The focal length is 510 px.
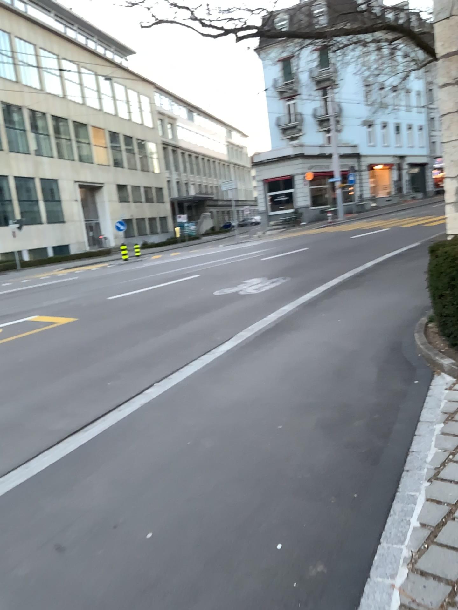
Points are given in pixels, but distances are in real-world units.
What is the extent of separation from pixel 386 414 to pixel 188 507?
1494mm

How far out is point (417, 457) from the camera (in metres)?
2.83

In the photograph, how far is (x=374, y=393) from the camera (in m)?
3.85

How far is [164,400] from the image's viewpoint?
4586 millimetres

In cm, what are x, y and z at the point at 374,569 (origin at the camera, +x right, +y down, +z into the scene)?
(59, 109, 205)

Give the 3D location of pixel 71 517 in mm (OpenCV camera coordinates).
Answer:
(-874, 1224, 2854)

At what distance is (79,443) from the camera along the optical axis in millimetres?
3984

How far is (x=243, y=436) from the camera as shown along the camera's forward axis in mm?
3502

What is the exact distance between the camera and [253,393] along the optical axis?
4316 millimetres

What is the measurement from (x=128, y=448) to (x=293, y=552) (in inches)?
69.2

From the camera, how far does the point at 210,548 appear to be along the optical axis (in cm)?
236

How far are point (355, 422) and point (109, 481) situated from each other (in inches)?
64.6

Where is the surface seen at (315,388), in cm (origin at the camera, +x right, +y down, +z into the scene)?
(71, 74, 417)

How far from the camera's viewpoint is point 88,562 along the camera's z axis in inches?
94.5

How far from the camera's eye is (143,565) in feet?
7.61

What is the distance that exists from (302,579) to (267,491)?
2.33 feet
